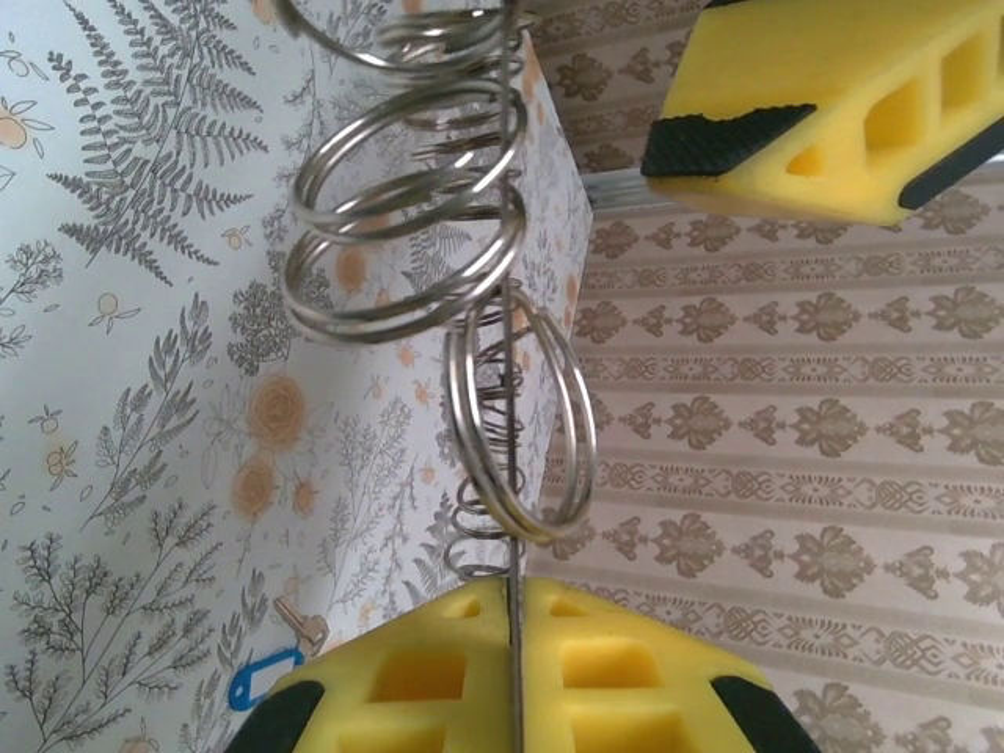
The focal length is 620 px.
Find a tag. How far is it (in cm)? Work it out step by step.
Position in the image: (256, 678)
Opposite edges: (229, 704), (292, 647)
Span in pixels = √((292 - 229)² + (704 - 647)²) = 85 px
Actual span ≈ 4.2 cm
Depth = focal length · actual span / span in pixels = 620 · 4.2 / 85 = 30.6 cm
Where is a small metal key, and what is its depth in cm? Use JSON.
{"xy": [311, 631], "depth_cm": 35.5}
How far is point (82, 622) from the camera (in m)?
0.238
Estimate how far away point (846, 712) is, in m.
0.525
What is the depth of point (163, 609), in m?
0.270
